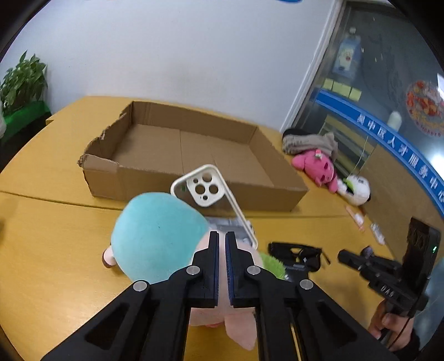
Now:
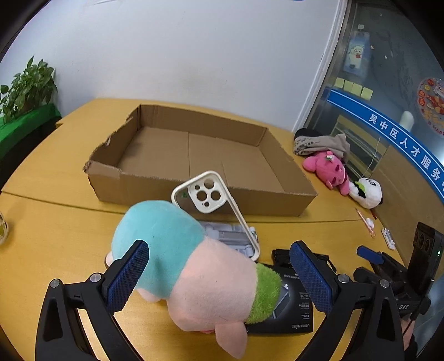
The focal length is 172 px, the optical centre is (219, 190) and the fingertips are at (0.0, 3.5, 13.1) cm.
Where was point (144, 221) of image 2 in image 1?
[148, 211]
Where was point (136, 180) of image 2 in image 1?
[135, 174]
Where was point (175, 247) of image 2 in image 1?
[182, 237]
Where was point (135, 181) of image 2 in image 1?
[133, 174]
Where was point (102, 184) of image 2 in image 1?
[97, 178]
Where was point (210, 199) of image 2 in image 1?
[208, 192]
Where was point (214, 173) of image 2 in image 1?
[212, 167]
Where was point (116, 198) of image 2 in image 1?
[111, 193]
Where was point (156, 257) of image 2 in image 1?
[163, 248]
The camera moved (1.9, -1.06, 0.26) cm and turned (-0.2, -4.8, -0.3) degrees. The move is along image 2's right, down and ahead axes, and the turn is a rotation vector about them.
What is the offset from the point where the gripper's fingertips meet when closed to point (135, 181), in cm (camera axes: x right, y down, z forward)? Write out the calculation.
Match in image 1: (133, 174)
Lens distortion: small
With the camera's turn undone = (133, 174) rotated by (0.2, 4.8, 0.3) degrees = (150, 174)
Shift in x = 150 - 135 = 15 px
Pixels from centre = 150 - 219 = -69 px
Depth = (focal length · move right - pixels from centre · move ahead) / shift = (172 · 1.9 - (-69) · 0.26) / 15 = (326.8 - (-17.94)) / 15 = 344.74 / 15 = 23.0 cm
Right of the camera ≈ -12.2 cm
Down from the camera ≈ -1.4 cm
Offset = (right, down, depth) - fingertips = (-12.2, -1.4, 23.0) - (0.0, 3.5, 13.1) = (-12.2, -4.9, 9.9) cm
Between the fingers? no
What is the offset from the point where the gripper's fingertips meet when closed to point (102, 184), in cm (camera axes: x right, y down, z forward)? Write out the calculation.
Match in image 1: (97, 178)
Lens distortion: significant, but it mostly cancels in the depth
With the camera's turn undone = (97, 178) rotated by (0.2, 4.8, 0.3) degrees = (118, 177)
Shift in x = 118 - 102 = 16 px
Pixels from centre = 118 - 219 = -101 px
Depth = (focal length · move right - pixels from centre · move ahead) / shift = (172 · 1.9 - (-101) · 0.26) / 16 = (326.8 - (-26.26)) / 16 = 353.06 / 16 = 22.1 cm
Right of the camera ≈ -18.1 cm
Down from the camera ≈ -1.0 cm
Offset = (right, down, depth) - fingertips = (-18.1, -1.0, 22.1) - (0.0, 3.5, 13.1) = (-18.1, -4.5, 9.0) cm
Between the fingers? no
